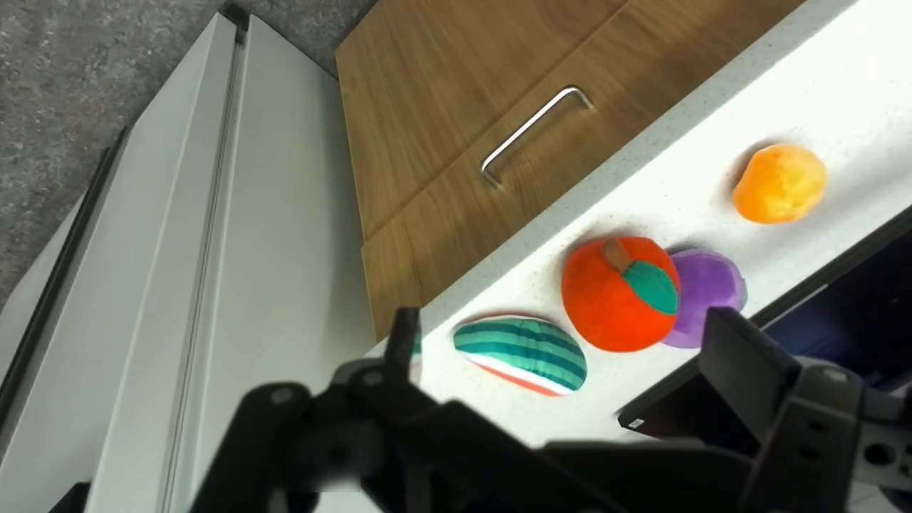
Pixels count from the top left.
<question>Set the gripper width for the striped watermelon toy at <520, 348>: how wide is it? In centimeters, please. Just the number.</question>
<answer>5.2</answer>
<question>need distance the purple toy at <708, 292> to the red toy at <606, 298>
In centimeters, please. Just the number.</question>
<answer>8.5</answer>
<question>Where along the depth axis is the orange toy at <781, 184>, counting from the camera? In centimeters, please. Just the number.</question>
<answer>33.3</answer>
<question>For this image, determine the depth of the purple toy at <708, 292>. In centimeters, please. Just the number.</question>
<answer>37.0</answer>
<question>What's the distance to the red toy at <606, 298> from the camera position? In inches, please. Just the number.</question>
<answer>13.5</answer>
